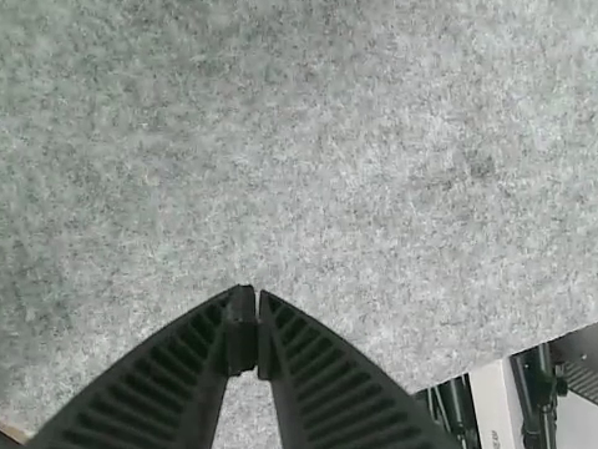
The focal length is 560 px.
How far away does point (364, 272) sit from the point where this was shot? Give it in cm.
26.0

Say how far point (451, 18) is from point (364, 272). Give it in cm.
11.9

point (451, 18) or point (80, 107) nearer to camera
point (80, 107)

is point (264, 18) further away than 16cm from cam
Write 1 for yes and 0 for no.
1

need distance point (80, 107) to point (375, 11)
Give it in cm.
12.5

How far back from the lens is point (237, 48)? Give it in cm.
21.9

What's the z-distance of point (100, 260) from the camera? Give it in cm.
21.9

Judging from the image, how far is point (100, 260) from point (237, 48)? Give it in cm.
9.9

